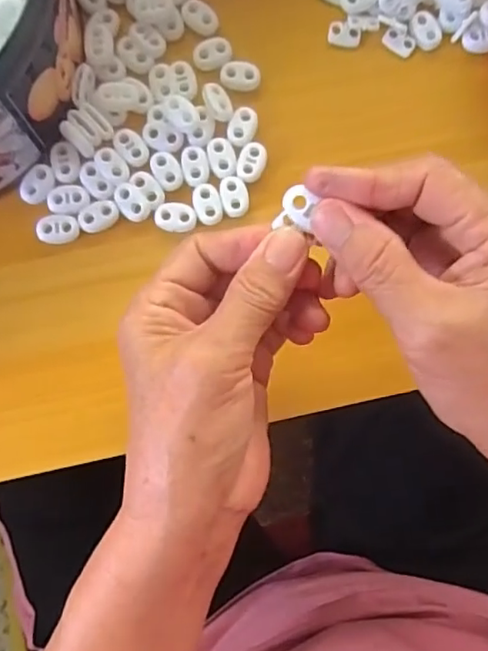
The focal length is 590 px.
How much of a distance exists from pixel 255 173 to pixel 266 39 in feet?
0.269

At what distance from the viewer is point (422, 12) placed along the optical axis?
342mm

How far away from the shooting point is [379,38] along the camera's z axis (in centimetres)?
34.4

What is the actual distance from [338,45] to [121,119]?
5.19 inches

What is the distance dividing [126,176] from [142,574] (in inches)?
8.15

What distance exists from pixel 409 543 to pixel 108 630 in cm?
24.0

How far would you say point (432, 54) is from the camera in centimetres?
34.4

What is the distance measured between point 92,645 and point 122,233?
0.667 ft

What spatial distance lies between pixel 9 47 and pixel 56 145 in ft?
0.215

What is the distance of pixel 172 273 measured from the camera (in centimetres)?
24.7

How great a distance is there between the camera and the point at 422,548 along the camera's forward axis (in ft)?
1.279

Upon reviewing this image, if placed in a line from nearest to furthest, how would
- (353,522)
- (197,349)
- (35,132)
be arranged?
(197,349)
(35,132)
(353,522)

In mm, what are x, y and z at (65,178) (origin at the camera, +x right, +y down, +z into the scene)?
(-98, -80, 327)

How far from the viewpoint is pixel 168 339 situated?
233 millimetres

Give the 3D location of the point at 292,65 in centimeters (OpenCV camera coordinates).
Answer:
(2.8, -14.9, 34.3)

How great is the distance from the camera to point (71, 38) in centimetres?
31.2

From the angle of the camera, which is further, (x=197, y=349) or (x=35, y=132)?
(x=35, y=132)

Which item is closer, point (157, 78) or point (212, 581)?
point (212, 581)

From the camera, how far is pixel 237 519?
0.240 m

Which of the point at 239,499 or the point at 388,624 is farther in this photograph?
the point at 388,624

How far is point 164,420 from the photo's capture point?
220 millimetres

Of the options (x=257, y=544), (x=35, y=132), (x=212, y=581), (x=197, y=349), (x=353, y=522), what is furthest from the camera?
(x=257, y=544)

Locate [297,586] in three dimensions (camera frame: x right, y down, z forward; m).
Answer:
(0.036, 0.176, 0.385)
